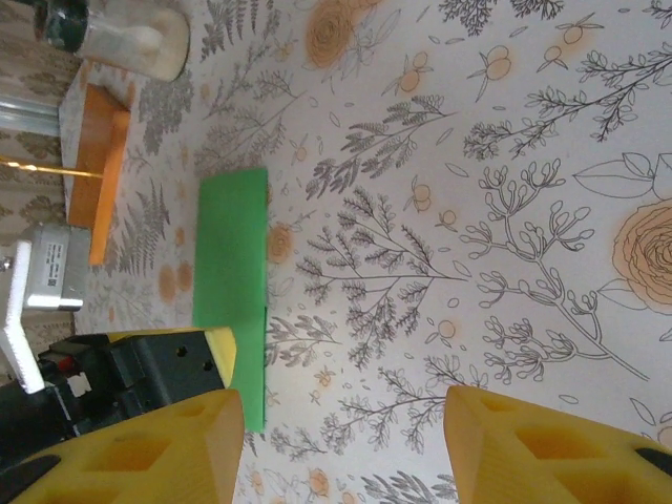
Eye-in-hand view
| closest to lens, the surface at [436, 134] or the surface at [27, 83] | surface at [436, 134] |
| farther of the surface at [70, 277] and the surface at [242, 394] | surface at [242, 394] |
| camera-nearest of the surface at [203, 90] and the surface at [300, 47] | surface at [300, 47] |
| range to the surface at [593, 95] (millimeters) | 157 |
